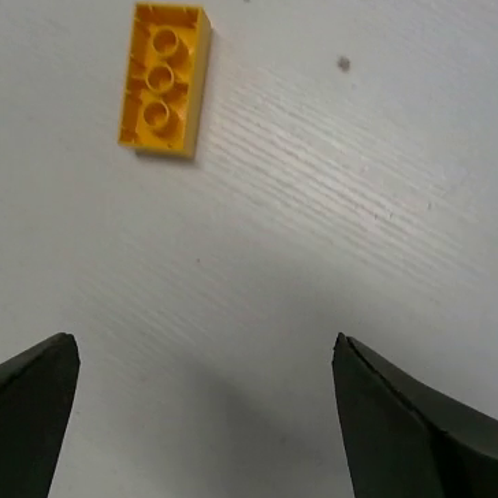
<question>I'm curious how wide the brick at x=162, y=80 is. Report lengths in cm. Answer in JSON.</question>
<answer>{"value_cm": 3.5}</answer>
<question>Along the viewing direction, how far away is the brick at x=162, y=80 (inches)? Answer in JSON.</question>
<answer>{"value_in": 9.7}</answer>
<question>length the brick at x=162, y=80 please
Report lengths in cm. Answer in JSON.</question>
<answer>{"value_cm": 6.6}</answer>
